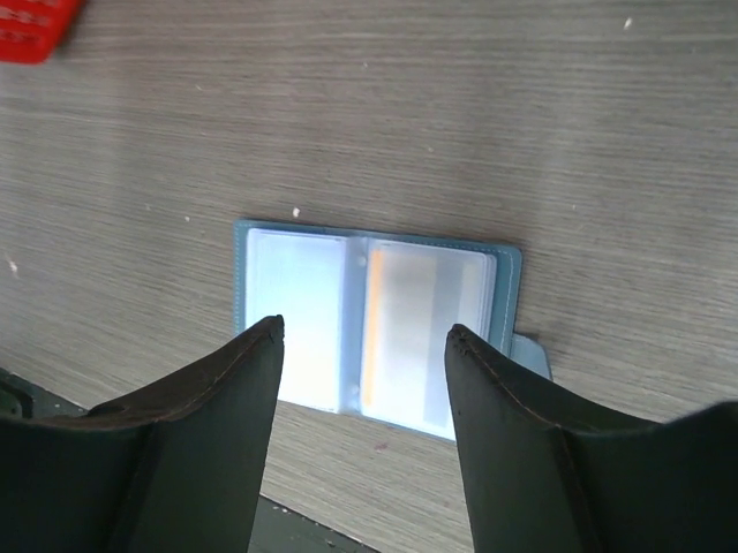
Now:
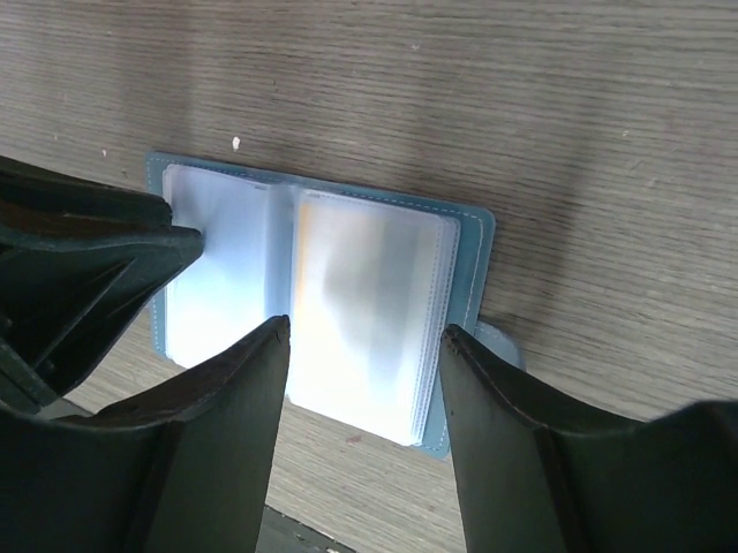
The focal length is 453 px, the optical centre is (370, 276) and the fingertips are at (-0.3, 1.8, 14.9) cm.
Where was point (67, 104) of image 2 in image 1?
[161, 183]
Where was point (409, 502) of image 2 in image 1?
[428, 500]
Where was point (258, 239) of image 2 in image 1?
[335, 281]
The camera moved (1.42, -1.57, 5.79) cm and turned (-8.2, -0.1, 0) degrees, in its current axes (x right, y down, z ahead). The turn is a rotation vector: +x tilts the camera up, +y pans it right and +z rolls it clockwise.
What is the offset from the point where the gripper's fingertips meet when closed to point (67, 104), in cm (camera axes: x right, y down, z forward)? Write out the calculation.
Same point in image 1: (161, 183)
Lens distortion: small
With the camera's turn undone = (161, 183) rotated by (8.2, 0.1, 0) degrees = (153, 113)
Parallax in x = 153 - 67 = 86 px
Pixels from centre = 153 - 370 = -217 px
Depth = (focal length × move right - pixels from centre × move ahead) / parallax = (453 × 1.42 - (-217) × 5.79) / 86 = (643.26 - (-1256.43)) / 86 = 1899.69 / 86 = 22.1 cm
Right of the camera ≈ -15.0 cm
Down from the camera ≈ -8.5 cm
From the fingertips = (right, down, depth) - fingertips = (-15.0, -8.5, 22.1) - (-0.3, 1.8, 14.9) = (-14.7, -10.3, 7.2) cm
Between the fingers? no
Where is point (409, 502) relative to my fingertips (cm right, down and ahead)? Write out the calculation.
Same point in image 1: (428, 500)
Lens distortion: small
With the camera's turn undone = (428, 500) rotated by (8.2, 0.1, 0) degrees = (425, 424)
Parallax in y = 424 - 502 = -78 px
Pixels from centre = 424 - 276 = 148 px
Depth = (focal length × move down - pixels from centre × move ahead) / parallax = (453 × (-1.57) - 148 × 5.79) / (-78) = (-711.21 - 856.92) / (-78) = -1568.13 / (-78) = 20.1 cm
Right of the camera ≈ 1.8 cm
Down from the camera ≈ 10.2 cm
From the fingertips = (right, down, depth) - fingertips = (1.8, 10.2, 20.1) - (-0.3, 1.8, 14.9) = (2.1, 8.4, 5.2) cm
Between the fingers? no
